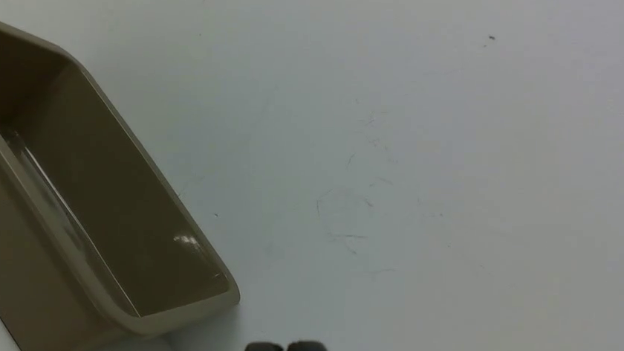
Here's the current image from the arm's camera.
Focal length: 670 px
How far does the camera sit from the surface at column 74, row 276 in centimeters? Roughly is fine.
42cm.

Tell me which of the surface at column 70, row 245 and the surface at column 445, row 230 sits nearer to the lens.
The surface at column 70, row 245.

distance from camera to the surface at column 541, row 44 in centimeters? Roughly is fine.
58cm.

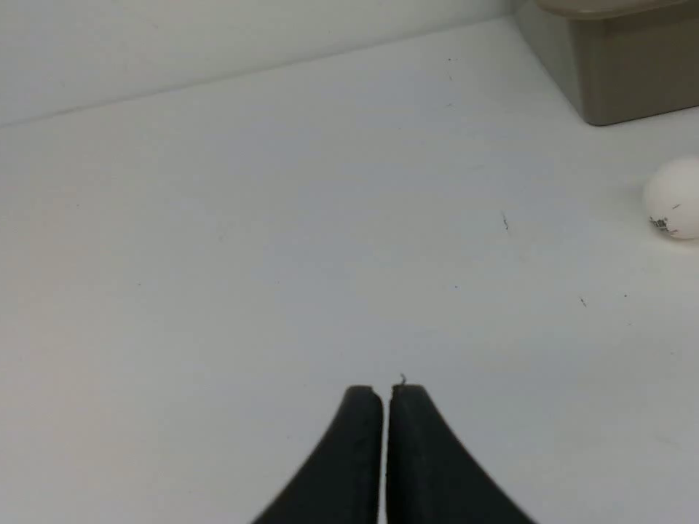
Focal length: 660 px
How far does the camera sit from the ball at pixel column 689, row 199 in centimeters? Roughly is fine.
31cm.

Tell me which of the bin at pixel column 689, row 65 and the surface at column 437, row 373 sits nearer to the lens.
The surface at column 437, row 373.

distance from camera to the surface at column 613, row 249 in centimeters? Roughly is fine.
32cm.

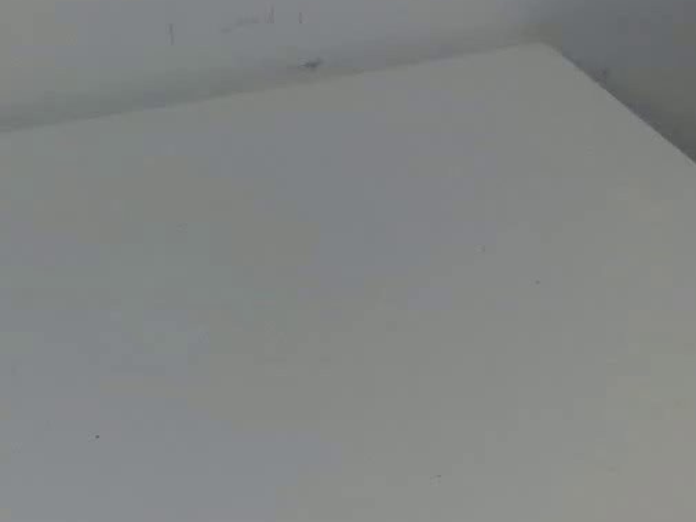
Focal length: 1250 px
How far does the camera sit from the surface at column 444, row 58 in centimeters? Roughly is fine.
64cm.

Tell me which of the surface at column 695, row 448 and the surface at column 448, row 113 sits nearer to the lens.
The surface at column 695, row 448.

distance from camera to the surface at column 429, row 160 in centimeters? Roughly is fine.
54cm.

